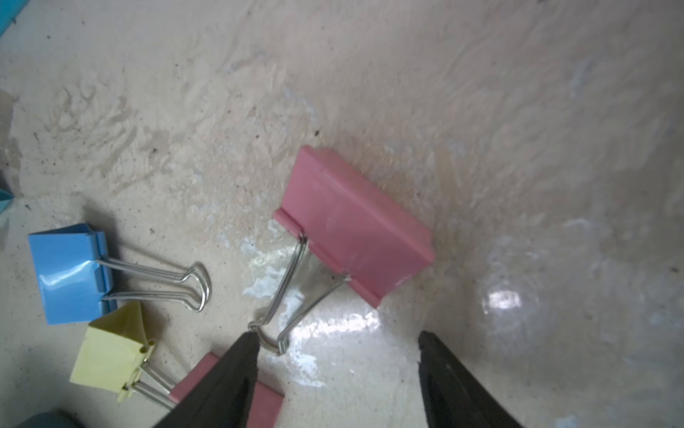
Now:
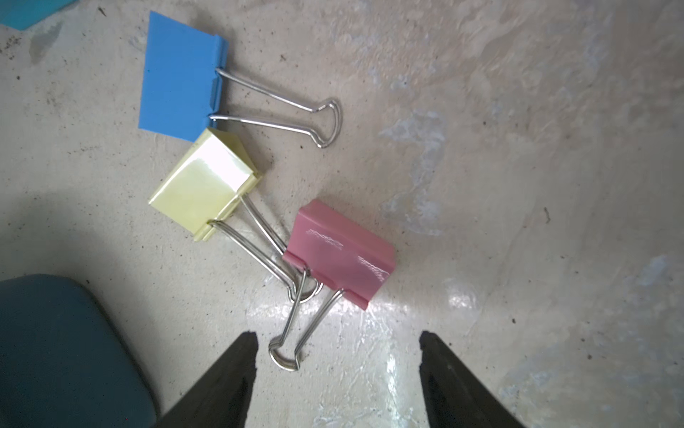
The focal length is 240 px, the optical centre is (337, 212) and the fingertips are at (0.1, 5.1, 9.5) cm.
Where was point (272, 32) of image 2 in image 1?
[139, 210]
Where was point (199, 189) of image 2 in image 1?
[105, 366]
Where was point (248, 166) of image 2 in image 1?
[137, 340]
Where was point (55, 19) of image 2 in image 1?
[4, 216]
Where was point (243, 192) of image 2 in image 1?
[140, 363]
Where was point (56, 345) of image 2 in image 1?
out of view
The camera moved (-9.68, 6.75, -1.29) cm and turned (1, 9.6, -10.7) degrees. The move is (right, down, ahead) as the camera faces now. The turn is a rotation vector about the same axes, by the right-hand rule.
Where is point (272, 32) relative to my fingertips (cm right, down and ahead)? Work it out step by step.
In image 1: (139, 210)
Lens distortion: small
With the camera's turn undone = (139, 210) rotated by (-1, -9.6, 10.7) degrees = (65, 167)
Shift in x = 65 - 272 = -207 px
Pixels from centre = 65 - 337 = -272 px
Depth = (focal length * move right - pixels from centre * move ahead) / shift = (240 * (-9.68) - (-272) * (-1.29)) / (-207) = (-2323.2 - 350.88) / (-207) = -2674.08 / (-207) = 12.9 cm
Right of the camera: about -3.5 cm
Down from the camera: about -9.0 cm
Offset = (right, down, depth) - fingertips = (-3.5, -9.0, 12.9) - (0.1, 5.1, 9.5) = (-3.6, -14.1, 3.4) cm
Would the fingertips close on that exact spot? no
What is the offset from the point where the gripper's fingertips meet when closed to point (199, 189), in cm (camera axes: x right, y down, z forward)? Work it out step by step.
In image 1: (105, 366)
Lens distortion: small
With the camera's turn undone = (105, 366) rotated by (-1, -9.6, 10.7) degrees = (-27, 347)
Shift in x = -27 - 199 = -226 px
Pixels from centre = -27 - 337 = -364 px
Depth = (focal length * move right - pixels from centre * move ahead) / shift = (240 * (-9.68) - (-364) * (-1.29)) / (-226) = (-2323.2 - 469.56) / (-226) = -2792.76 / (-226) = 12.4 cm
Right of the camera = (x - centre x) * depth / focal length = (199 - 337) * 12.4 / 240 = -7.1 cm
Down from the camera = (y - centre y) * depth / focal length = (189 - 212) * 12.4 / 240 = -1.2 cm
Offset = (right, down, depth) - fingertips = (-7.1, -1.2, 12.4) - (0.1, 5.1, 9.5) = (-7.2, -6.3, 2.9) cm
Would the fingertips close on that exact spot? no
